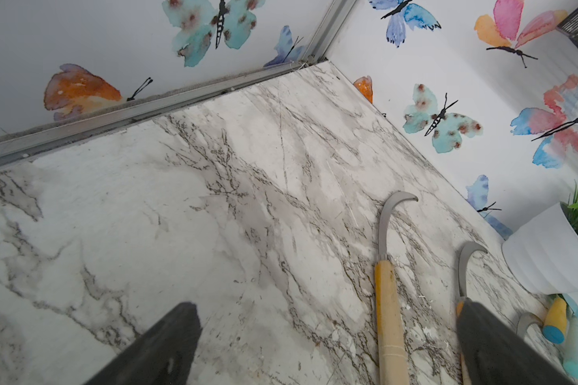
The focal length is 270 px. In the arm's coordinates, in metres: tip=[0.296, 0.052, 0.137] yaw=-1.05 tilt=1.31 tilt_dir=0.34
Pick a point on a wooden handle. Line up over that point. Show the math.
Wooden handle: pixel (393, 357)
Where the gripper would land: (217, 373)
Gap right in the picture ~ 0.136 m
Gap up in the picture ~ 0.018 m
Picture right, in the arm's axes = (cos(yaw), sin(yaw)) = (cos(-1.05), sin(-1.05)) = (0.498, -0.867)
Picture up, in the arm's axes = (-sin(yaw), cos(yaw)) = (0.867, 0.498)
Move = gap right * picture right + gap up * picture up = 0.136 * (0.498, -0.867) + 0.018 * (0.867, 0.498) = (0.083, -0.109) m
New position = tip + move = (0.296, 0.052) + (0.083, -0.109) = (0.379, -0.057) m
Length of the move = sqrt(0.083**2 + (-0.109)**2) = 0.137 m
Lined up before the move (within 0.02 m)? 0.137 >= 0.02, so no
